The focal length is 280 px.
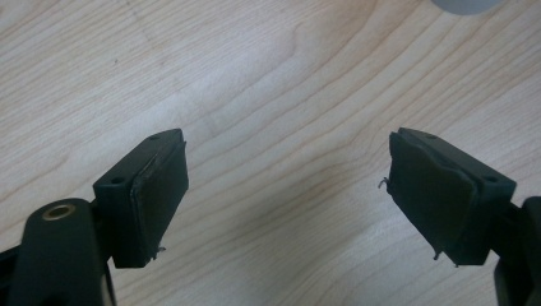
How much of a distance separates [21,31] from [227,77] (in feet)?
0.384

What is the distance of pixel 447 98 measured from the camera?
0.455 feet

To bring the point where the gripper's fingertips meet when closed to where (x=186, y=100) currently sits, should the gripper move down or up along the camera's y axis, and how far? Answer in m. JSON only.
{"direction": "up", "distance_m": 0.035}

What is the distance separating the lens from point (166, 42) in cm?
14.7

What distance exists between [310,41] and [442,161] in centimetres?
9.4

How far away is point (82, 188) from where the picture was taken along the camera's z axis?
5.40 inches

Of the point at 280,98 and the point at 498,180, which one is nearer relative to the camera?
the point at 498,180

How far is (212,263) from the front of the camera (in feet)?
0.428

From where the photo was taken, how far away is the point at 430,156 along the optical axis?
0.081 metres

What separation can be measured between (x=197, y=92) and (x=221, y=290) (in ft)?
0.319

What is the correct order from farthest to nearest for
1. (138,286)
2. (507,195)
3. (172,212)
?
(138,286) → (172,212) → (507,195)

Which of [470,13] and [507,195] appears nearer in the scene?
[507,195]

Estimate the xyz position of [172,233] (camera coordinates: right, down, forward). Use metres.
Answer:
(-0.047, 0.039, 0.133)

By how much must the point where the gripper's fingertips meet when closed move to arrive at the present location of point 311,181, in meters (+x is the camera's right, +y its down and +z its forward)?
(0.010, 0.006, 0.021)

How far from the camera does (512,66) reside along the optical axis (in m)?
0.140

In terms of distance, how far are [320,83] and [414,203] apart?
7.6 cm

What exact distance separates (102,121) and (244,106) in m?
0.073

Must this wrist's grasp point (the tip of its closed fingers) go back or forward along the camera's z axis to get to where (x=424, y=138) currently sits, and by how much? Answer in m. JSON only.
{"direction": "back", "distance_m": 0.024}

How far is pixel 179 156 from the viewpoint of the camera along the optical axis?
0.094 m

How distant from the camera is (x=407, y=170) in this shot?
0.300 ft

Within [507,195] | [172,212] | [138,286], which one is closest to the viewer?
[507,195]

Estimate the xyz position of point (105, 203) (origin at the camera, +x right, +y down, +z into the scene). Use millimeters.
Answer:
(-41, 12, 68)

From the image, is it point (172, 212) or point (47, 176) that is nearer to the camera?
point (172, 212)

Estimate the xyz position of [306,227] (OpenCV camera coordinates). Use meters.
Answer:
(0.017, 0.035, 0.132)

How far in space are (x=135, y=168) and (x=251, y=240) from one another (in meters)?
0.074

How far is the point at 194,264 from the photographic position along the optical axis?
13.1cm

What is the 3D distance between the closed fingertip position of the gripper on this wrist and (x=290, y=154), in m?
0.024
